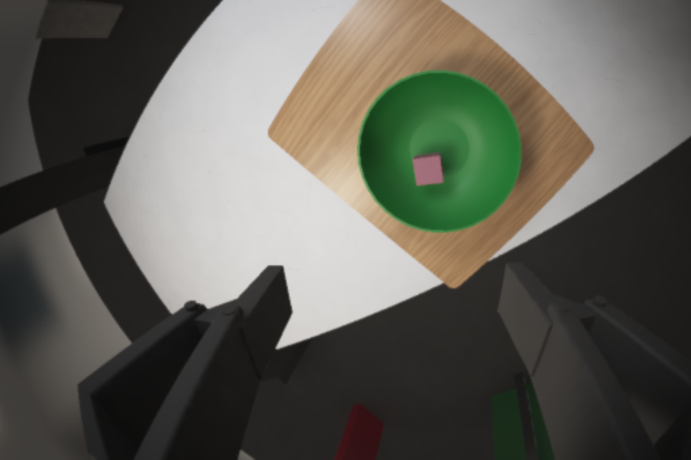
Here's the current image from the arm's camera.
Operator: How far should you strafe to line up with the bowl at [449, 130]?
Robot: 6.8 cm right
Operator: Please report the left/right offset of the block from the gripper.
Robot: 3.9 cm right
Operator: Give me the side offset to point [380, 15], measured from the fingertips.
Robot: 1.7 cm left
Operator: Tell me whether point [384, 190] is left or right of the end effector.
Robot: left
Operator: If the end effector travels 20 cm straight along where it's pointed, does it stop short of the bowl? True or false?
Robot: true
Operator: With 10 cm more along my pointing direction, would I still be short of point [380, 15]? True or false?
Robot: true
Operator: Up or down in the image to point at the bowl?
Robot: up
